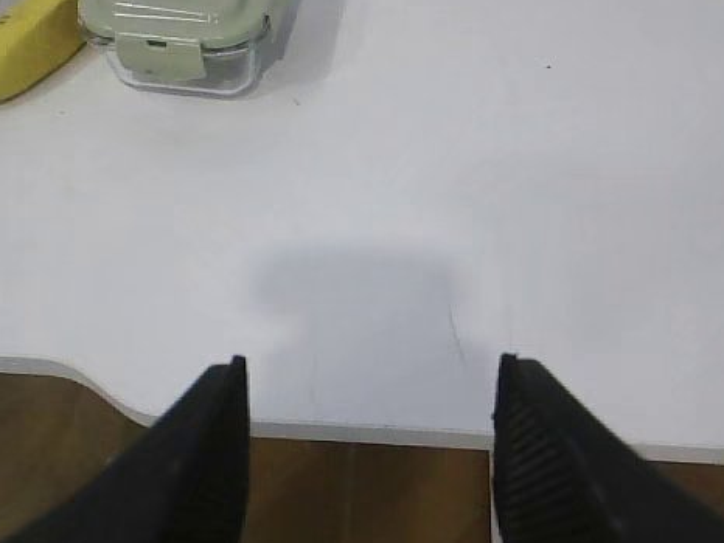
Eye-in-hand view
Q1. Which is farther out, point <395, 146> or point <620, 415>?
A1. point <395, 146>

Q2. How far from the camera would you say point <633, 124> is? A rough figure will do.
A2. 438 millimetres

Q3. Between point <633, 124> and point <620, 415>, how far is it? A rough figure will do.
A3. 184 millimetres

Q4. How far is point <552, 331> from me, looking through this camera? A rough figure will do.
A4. 362 millimetres

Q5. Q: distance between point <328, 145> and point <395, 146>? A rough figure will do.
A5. 38 millimetres

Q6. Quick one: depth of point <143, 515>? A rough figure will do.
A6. 78 millimetres

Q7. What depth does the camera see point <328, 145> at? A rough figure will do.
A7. 428 millimetres

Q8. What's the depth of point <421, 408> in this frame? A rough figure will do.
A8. 340 millimetres

